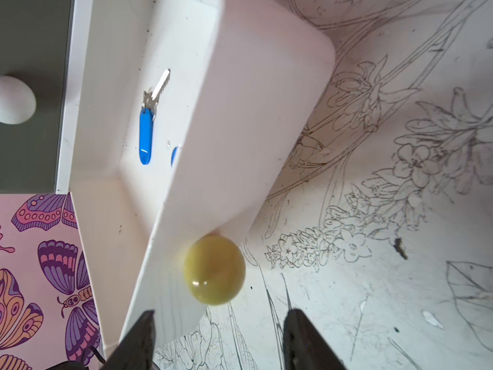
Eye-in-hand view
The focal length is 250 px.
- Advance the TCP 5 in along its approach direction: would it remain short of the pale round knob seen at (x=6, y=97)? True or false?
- False.
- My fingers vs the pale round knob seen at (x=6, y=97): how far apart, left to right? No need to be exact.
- 5 in left.
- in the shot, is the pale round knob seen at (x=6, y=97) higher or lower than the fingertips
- Higher.
